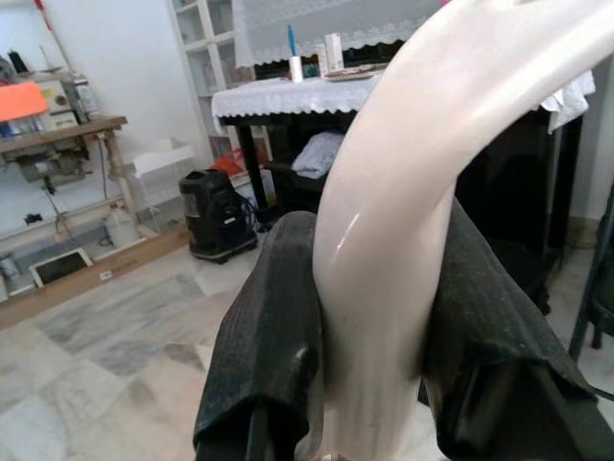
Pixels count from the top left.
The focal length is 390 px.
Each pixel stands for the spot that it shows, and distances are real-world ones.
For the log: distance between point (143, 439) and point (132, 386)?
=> Roughly 7.9 in.
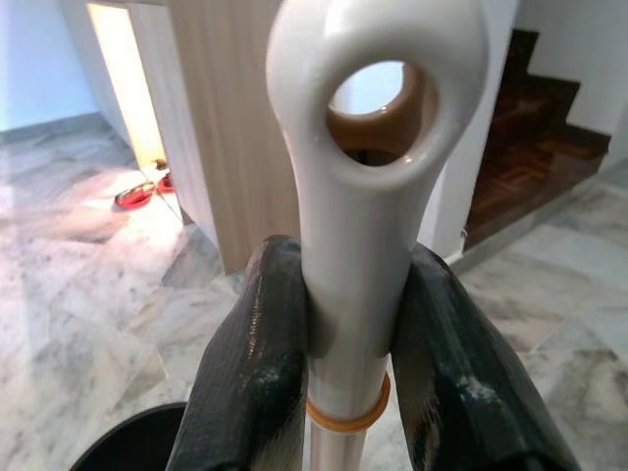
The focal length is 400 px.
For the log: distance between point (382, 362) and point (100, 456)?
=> Roughly 24.0 in.
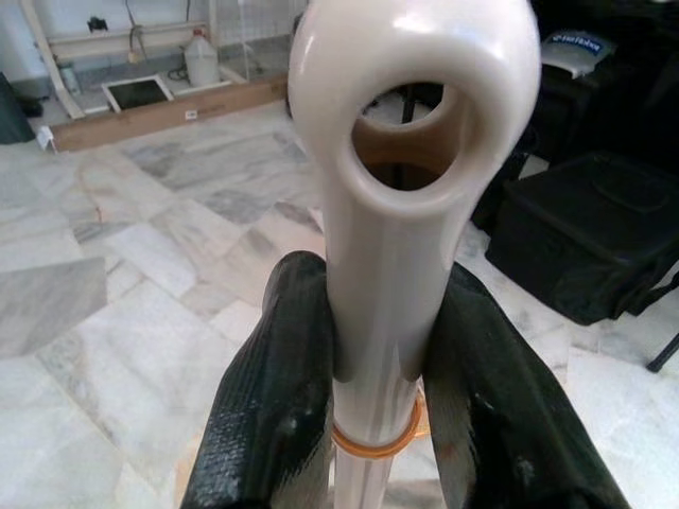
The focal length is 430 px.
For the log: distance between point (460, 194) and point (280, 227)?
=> Roughly 48.8 in.
